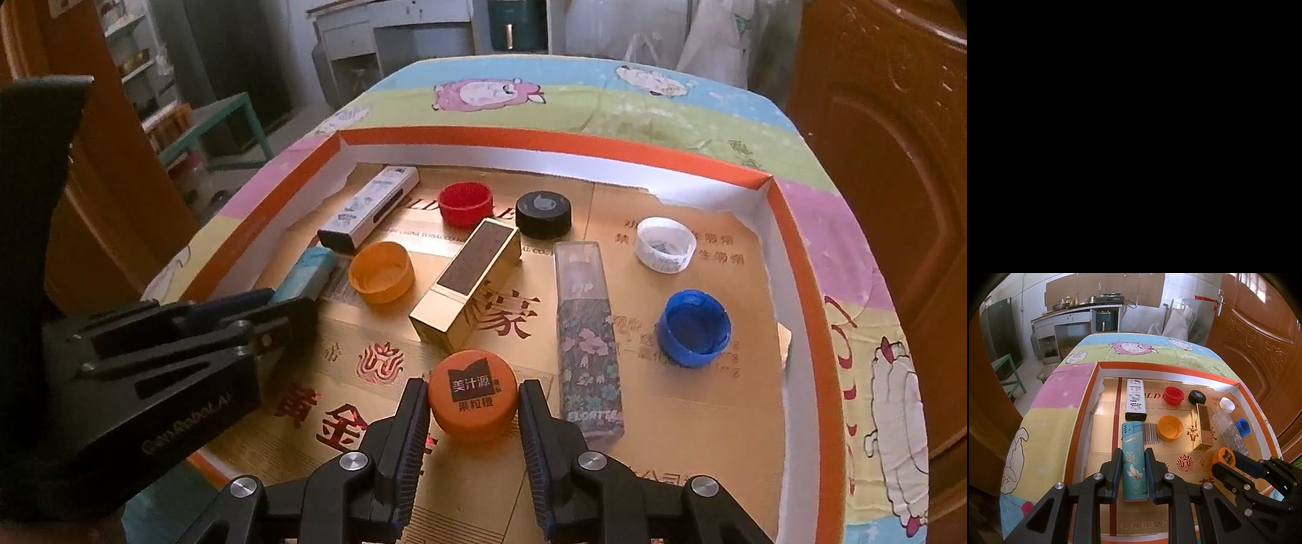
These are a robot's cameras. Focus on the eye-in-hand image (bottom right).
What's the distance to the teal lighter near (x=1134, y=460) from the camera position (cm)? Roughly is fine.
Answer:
11 cm.
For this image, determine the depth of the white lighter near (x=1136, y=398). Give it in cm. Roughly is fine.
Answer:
16 cm.
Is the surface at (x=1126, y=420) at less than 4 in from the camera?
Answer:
No.
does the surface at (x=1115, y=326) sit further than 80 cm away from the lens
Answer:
Yes.
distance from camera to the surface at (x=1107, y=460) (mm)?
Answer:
124 mm.
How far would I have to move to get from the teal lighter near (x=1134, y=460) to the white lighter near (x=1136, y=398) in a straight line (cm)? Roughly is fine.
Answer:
8 cm.
